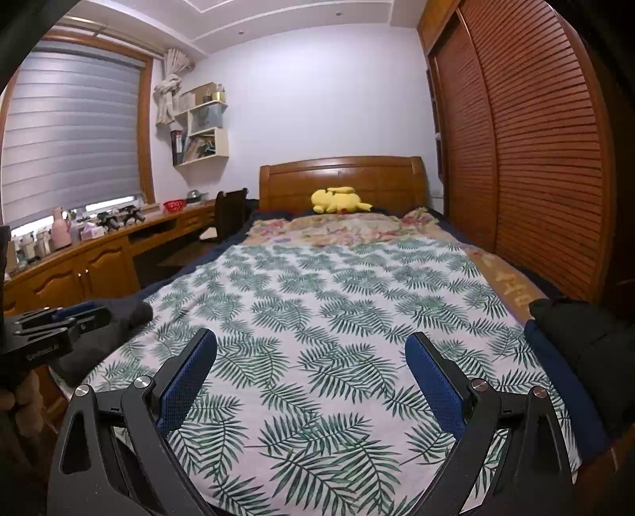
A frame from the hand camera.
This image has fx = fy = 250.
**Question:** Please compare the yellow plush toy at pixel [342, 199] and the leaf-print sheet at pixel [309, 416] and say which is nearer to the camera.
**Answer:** The leaf-print sheet.

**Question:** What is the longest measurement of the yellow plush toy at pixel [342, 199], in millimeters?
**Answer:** 382mm.

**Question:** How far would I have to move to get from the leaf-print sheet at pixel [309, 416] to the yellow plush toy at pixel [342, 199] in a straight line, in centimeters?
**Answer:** 168.7cm.

